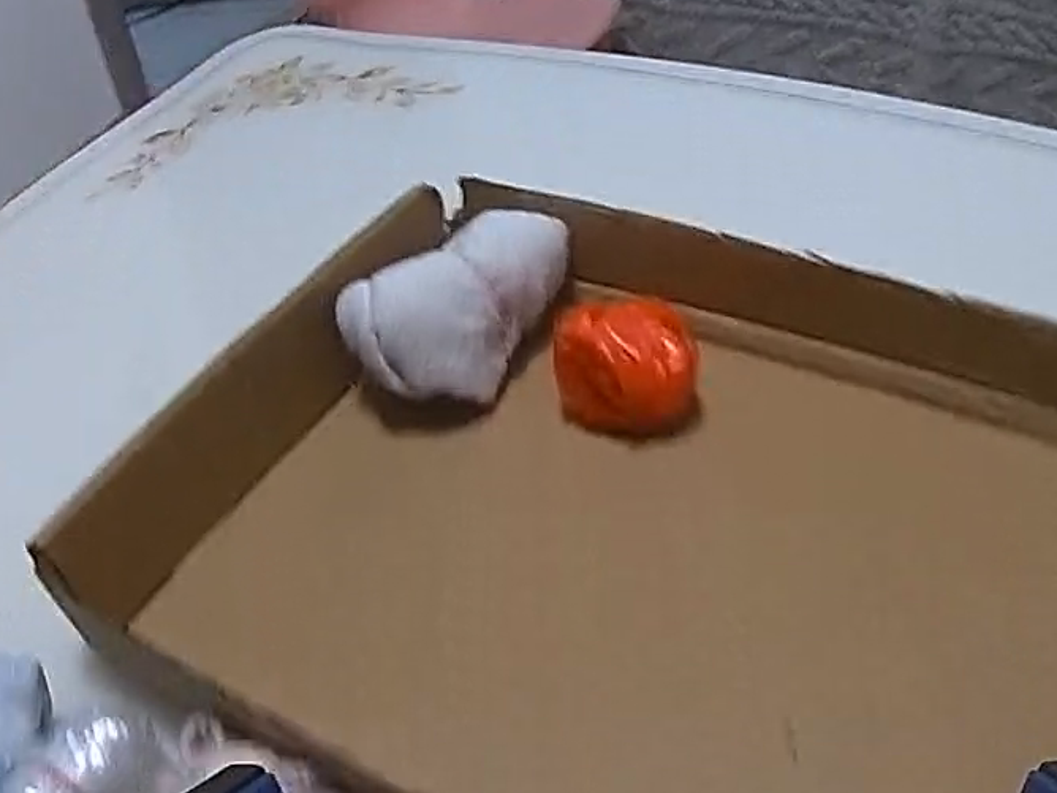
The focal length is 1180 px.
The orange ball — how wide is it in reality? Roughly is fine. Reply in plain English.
Just about 5 centimetres.

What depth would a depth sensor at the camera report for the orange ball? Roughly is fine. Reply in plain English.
Maybe 39 centimetres.

